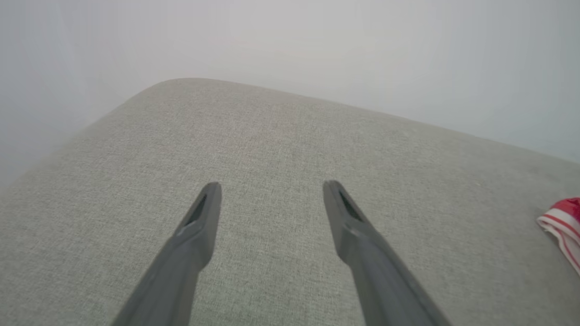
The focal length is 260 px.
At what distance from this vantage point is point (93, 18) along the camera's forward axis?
1.665 feet

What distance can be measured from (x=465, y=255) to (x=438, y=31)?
1.469 feet

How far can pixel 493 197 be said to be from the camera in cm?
27.1

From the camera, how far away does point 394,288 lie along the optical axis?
73 mm

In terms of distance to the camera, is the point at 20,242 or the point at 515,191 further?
the point at 515,191

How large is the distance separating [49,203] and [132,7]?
0.495 m

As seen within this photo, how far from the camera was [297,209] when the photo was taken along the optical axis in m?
0.228

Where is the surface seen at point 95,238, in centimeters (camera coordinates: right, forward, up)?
(-14.3, 17.5, -5.6)

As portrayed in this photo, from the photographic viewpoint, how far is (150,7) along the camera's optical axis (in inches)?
19.28

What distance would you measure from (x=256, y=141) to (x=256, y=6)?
0.343 m

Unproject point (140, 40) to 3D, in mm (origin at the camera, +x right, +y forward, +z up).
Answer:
(-342, 534, 280)

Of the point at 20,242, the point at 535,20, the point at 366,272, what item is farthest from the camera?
the point at 535,20

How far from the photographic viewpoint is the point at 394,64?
0.530 meters

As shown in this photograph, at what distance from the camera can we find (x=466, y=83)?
1.777 ft

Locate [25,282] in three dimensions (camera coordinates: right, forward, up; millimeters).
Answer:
(-168, 145, -77)

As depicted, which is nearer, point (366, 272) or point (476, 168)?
point (366, 272)

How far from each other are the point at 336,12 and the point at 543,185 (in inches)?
16.41

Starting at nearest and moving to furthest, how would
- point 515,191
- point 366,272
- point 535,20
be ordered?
point 366,272 → point 515,191 → point 535,20

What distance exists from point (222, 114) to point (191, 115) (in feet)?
0.130

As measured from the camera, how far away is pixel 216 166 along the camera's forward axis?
0.251 m

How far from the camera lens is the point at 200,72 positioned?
22.54 inches

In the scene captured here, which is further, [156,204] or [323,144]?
[323,144]

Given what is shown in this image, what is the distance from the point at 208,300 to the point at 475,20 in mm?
614
